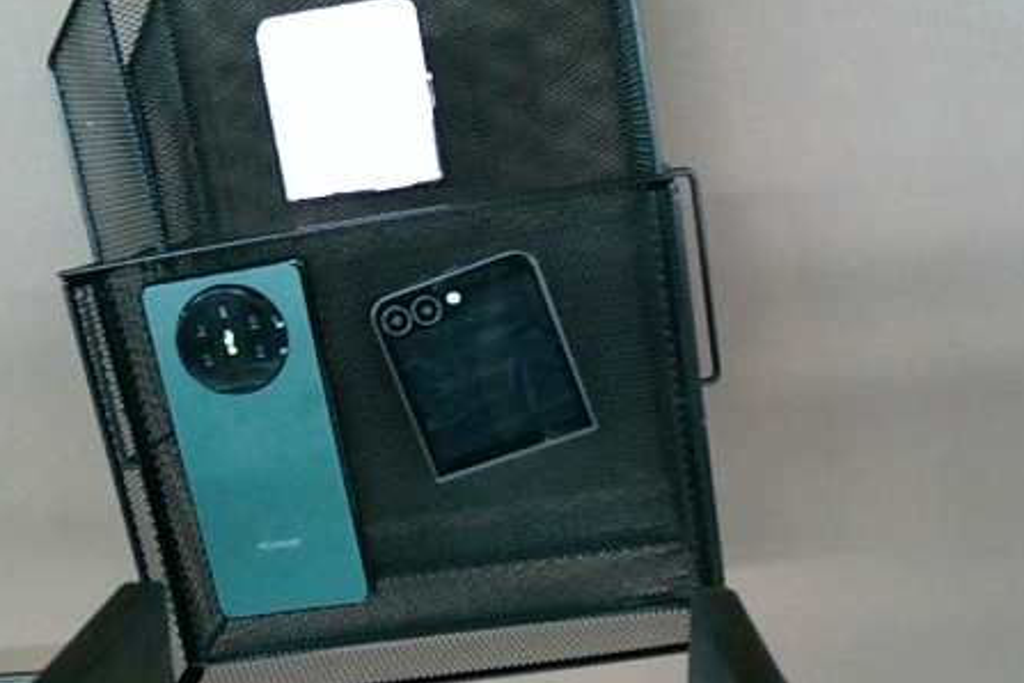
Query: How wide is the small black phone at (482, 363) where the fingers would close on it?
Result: Best guess: 6.8 cm.
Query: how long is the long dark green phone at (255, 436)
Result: It's 15.2 cm long.
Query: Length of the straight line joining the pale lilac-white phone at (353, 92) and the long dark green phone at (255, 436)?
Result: The distance is about 15.9 cm.
